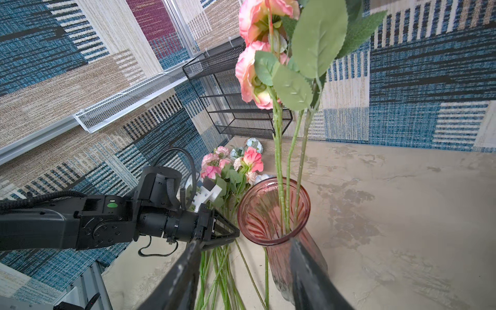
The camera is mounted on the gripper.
### Is the vase @ (259, 212) farther from the camera than the thin green stalk @ (248, 270)? Answer farther if so, closer if not.
closer

### In the picture, does the path from the thin green stalk @ (248, 270) to the vase @ (259, 212) go down or up?
up

### hand left of the thin green stalk @ (248, 270)?
yes

### For the vase @ (259, 212) to come in line with the fixed gripper, does it have to move right?
no

